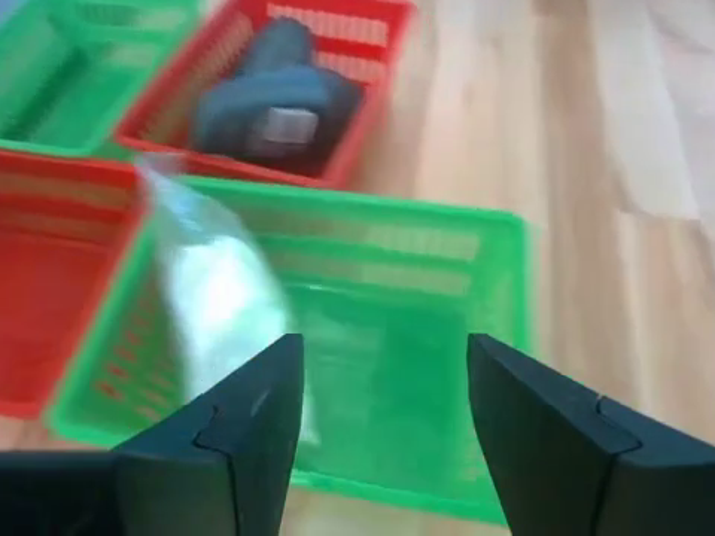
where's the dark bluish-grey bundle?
it's in the red basket at the top.

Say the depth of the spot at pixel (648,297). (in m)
around 0.237 m

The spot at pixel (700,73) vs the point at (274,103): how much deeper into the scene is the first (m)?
around 0.105 m

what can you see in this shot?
green and red baskets, a clear plastic packet, a dark bundled item, gripper fingers, a wooden surface

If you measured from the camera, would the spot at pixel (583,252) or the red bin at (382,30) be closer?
the spot at pixel (583,252)

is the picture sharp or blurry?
pretty blurry

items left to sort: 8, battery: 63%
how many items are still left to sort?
there are 8 items left to sort.

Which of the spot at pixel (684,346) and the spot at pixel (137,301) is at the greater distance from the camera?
the spot at pixel (684,346)

